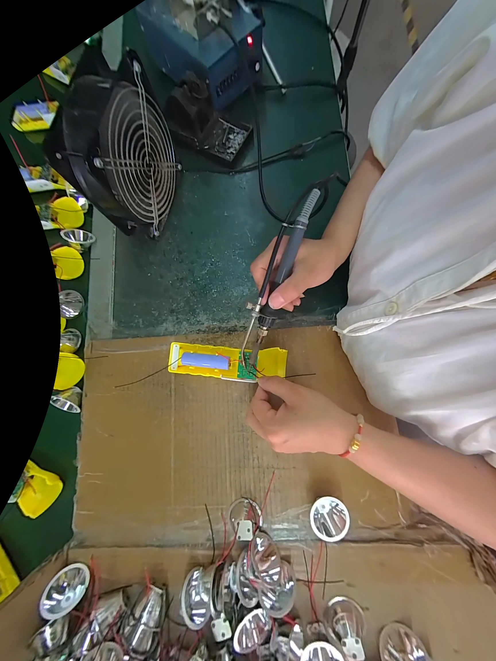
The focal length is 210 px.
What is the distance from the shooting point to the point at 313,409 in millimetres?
215

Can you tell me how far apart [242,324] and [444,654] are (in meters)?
0.411

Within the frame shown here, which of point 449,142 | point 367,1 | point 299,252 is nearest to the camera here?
point 449,142

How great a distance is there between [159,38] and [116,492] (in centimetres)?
59.0

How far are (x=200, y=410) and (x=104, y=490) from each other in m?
0.159

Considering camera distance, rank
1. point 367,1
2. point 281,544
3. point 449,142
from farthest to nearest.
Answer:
1. point 367,1
2. point 281,544
3. point 449,142

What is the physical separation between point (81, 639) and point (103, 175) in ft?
1.558

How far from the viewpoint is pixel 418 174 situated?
178mm

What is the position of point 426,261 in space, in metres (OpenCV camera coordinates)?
(0.144, -0.055, 0.172)

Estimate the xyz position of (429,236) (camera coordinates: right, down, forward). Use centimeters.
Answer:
(14.1, -7.3, 16.6)

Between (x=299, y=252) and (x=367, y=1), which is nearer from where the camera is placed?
(x=299, y=252)

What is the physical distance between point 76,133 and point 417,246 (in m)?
0.325

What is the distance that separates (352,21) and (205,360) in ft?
3.110

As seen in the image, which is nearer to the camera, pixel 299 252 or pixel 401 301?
pixel 401 301

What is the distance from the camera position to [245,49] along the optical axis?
0.268m

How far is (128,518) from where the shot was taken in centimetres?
27.7

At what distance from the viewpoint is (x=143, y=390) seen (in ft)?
0.993

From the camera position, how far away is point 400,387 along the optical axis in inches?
8.22

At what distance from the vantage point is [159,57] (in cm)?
29.9

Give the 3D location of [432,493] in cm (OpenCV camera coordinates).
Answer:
(16.4, 14.5, 19.0)

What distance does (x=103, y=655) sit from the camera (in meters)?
0.211

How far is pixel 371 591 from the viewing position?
0.239 meters

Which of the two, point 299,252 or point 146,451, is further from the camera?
point 146,451
